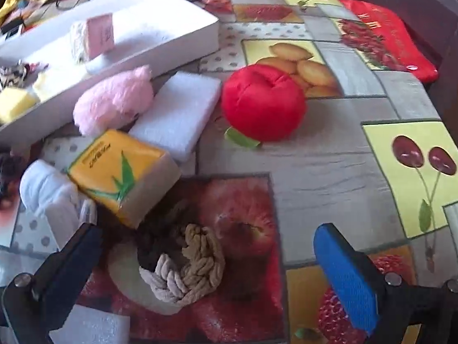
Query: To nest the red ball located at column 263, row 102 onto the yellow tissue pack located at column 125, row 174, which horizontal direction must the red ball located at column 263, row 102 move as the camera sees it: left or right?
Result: left
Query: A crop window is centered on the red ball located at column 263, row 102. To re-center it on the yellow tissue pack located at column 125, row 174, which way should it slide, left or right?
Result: left
